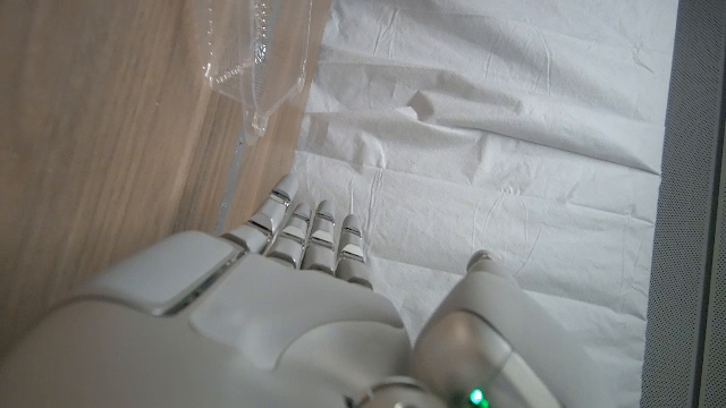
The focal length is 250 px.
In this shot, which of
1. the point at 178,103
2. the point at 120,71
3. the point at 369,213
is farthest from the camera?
the point at 369,213

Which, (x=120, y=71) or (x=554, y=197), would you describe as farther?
(x=554, y=197)

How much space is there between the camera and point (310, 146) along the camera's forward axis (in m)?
0.542

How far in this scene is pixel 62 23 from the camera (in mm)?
90

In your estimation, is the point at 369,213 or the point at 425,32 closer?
the point at 369,213

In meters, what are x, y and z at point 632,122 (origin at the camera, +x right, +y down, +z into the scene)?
(0.658, -0.193, 0.604)

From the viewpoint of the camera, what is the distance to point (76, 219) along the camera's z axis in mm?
111

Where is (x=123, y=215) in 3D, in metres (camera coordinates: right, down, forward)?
(-0.126, 0.003, 0.134)

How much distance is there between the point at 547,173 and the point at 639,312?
0.367m

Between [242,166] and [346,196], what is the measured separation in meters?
0.278

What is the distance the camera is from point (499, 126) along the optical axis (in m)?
0.562

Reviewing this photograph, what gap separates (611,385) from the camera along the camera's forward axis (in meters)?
0.565

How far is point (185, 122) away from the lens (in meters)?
0.167

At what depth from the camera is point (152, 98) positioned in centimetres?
13.6

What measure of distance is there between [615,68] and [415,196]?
58.4cm

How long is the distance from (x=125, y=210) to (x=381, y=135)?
483 mm

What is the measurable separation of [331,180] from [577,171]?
0.579m

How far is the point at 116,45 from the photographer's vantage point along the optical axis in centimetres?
11.1

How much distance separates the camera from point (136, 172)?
13.7 cm

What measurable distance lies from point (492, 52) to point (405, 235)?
1.495ft

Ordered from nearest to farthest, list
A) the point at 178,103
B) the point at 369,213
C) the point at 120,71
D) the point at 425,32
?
the point at 120,71
the point at 178,103
the point at 369,213
the point at 425,32

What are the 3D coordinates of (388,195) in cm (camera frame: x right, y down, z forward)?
(6.6, -2.9, 54.4)

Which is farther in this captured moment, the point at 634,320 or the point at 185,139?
the point at 634,320
